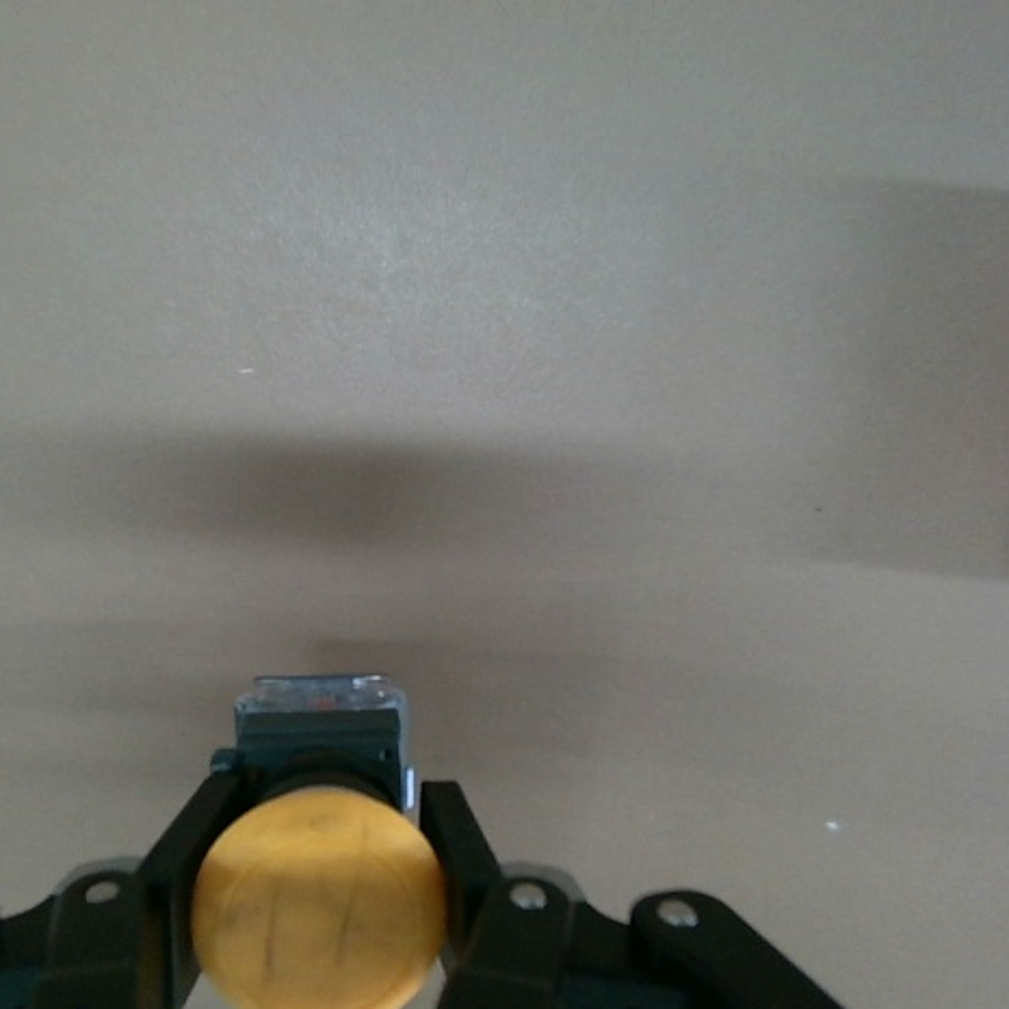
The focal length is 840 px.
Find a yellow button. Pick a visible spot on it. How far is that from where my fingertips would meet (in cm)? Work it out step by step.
Where the fingertips would meet: pixel (337, 828), depth ≈ 16.4 cm
Yellow button: pixel (317, 914), depth ≈ 12.3 cm
Forward = object depth − fingertip depth = 12.3 − 16.4 = -4.1 cm
Right of the fingertips ≈ 0.0 cm
Down from the fingertips ≈ -0.2 cm
Distance = √(forward² + right² + down²) = √((-4.1)² + 0.0² + (-0.2)²) = 4.1 cm
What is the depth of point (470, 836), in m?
0.134
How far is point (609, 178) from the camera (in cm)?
23.8
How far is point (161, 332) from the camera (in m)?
0.244
